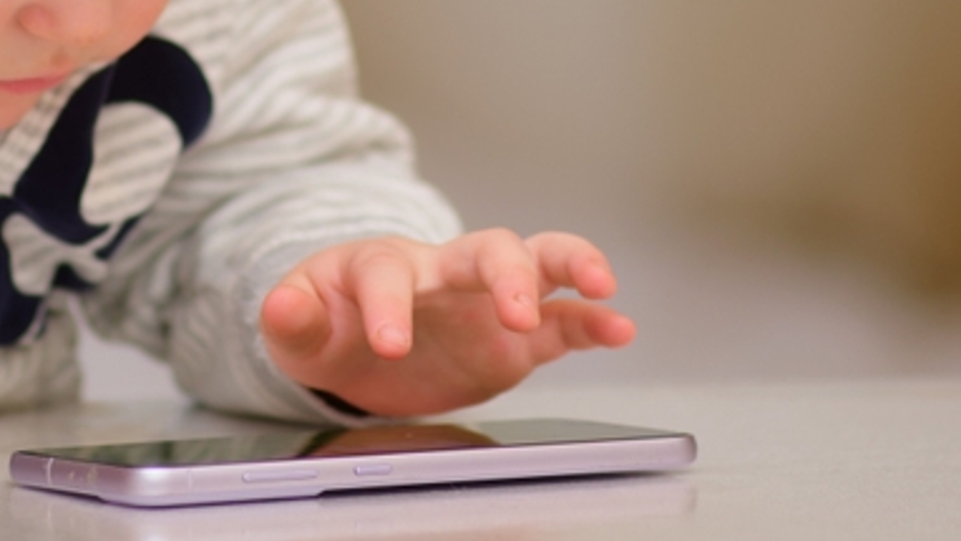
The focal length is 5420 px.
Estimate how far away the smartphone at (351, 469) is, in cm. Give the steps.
Edges: (13, 482), (689, 434)
Physical span across the line of sight ~ 19.6 cm
Span in pixels = sqrt((689 - 13)**2 + (482 - 434)**2) = 678 px
Depth = focal length * physical span / span in pixels = 5420 * 19.6 / 678 = 156.7 cm
